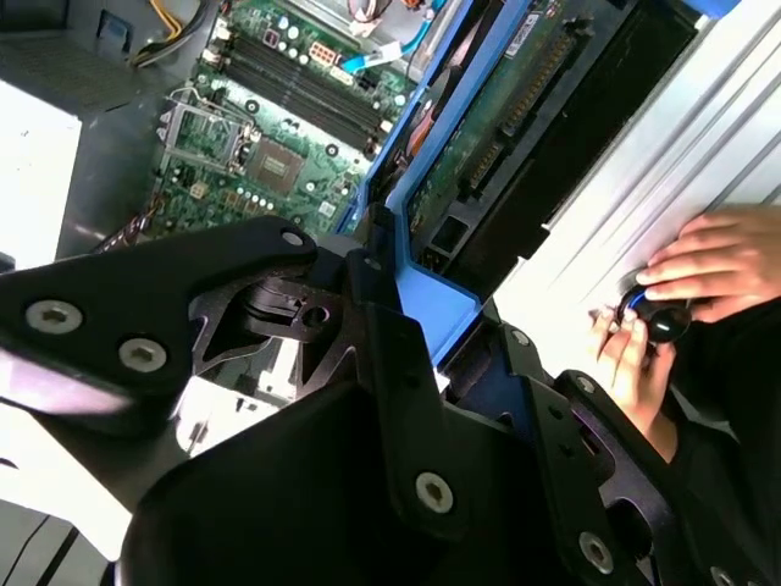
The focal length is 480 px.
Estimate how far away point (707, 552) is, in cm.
8.4
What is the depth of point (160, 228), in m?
0.453
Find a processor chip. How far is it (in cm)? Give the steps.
Pixel: (275, 165)
Edges: (254, 156), (296, 177)
Span in the image = sqrt((296 - 254)^2 + (177 - 156)^2) = 47 px
True span: about 4.1 cm
Distance = focal length * true span / span in the image = 480 * 4.1 / 47 = 41.9 cm
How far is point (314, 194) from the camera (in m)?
0.438
